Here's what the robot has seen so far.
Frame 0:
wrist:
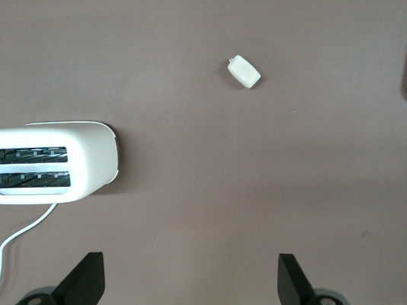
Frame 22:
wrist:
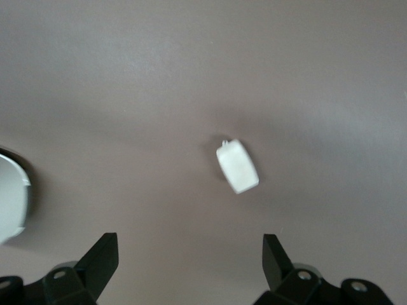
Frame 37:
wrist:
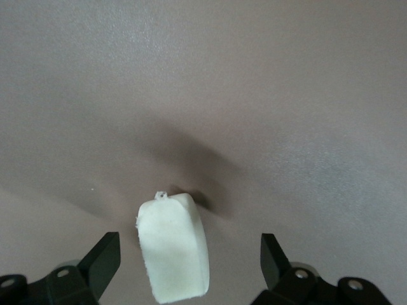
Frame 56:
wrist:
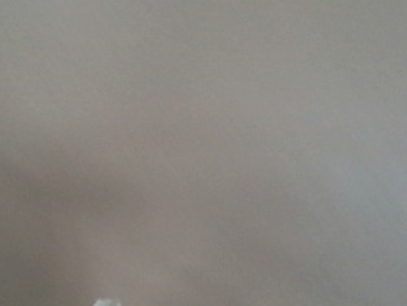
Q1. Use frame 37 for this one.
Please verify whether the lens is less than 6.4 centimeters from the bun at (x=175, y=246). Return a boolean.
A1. false

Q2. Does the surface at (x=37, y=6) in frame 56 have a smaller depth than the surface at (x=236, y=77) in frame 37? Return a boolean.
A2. false

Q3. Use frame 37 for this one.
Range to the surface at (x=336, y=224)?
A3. 17.9 centimeters

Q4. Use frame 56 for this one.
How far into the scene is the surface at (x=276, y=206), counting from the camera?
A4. 20.6 centimeters

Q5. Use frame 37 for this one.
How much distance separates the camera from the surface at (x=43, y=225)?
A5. 17.6 centimeters

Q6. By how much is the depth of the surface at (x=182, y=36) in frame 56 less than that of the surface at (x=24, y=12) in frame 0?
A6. 41.7 centimeters

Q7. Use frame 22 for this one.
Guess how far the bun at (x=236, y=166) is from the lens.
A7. 30.9 centimeters

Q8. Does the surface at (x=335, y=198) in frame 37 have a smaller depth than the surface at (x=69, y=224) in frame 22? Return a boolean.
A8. true

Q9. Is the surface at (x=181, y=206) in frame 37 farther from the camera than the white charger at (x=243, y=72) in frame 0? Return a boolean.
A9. false

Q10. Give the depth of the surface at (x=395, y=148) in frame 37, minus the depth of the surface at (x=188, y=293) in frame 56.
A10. -4.2 centimeters

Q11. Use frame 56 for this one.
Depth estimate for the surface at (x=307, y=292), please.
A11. 21.3 centimeters

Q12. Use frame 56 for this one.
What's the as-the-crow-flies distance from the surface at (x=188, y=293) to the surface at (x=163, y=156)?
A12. 5.3 centimeters

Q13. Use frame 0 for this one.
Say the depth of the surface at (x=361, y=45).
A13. 58.6 centimeters

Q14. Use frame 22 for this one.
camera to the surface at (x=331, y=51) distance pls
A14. 30.6 centimeters

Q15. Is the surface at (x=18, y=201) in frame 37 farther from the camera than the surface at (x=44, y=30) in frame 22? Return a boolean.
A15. false

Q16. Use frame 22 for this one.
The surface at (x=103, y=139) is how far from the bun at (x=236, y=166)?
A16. 18.7 centimeters

